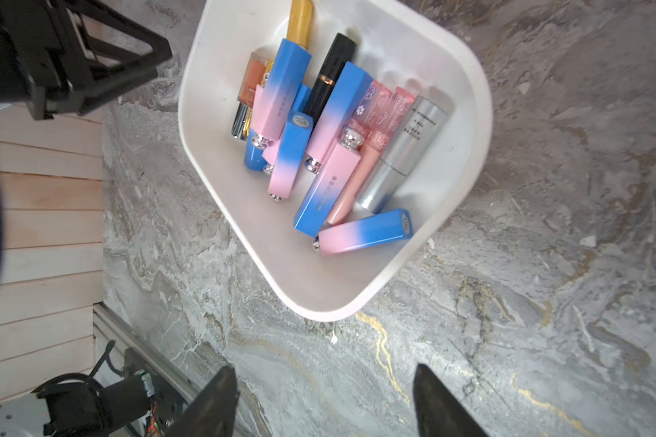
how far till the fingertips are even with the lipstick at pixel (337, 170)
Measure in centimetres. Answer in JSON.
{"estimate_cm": 13.2}
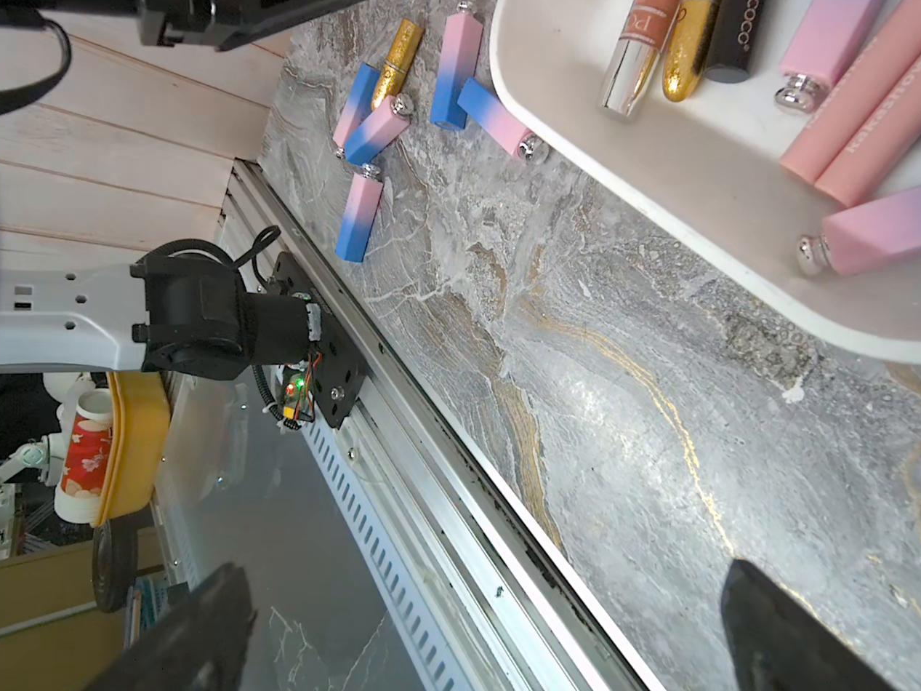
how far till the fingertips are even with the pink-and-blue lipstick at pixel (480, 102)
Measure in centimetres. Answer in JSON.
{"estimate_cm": 28.3}
